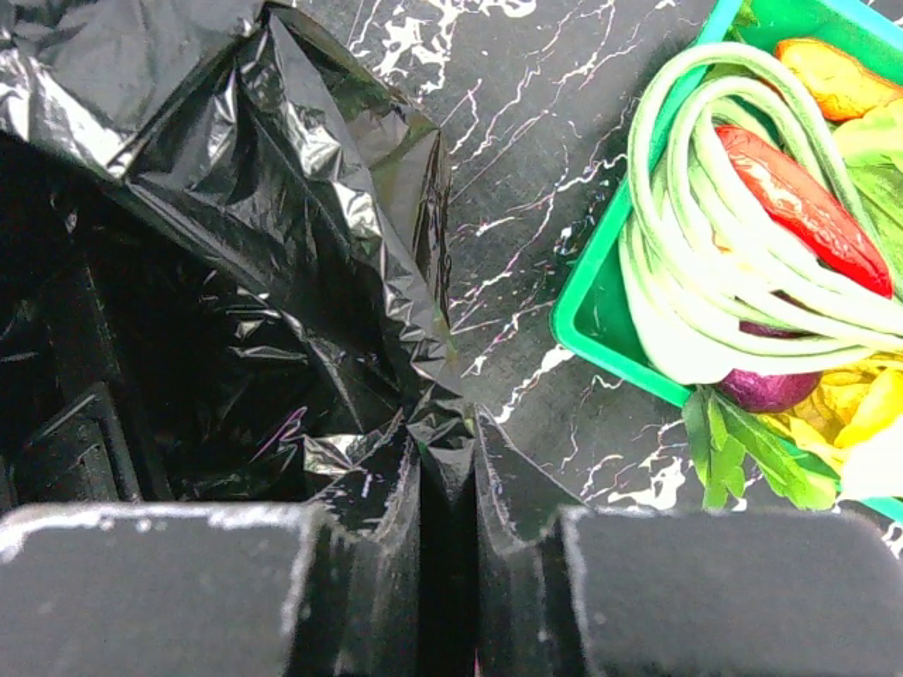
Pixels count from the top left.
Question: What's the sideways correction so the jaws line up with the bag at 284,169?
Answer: 29 mm left

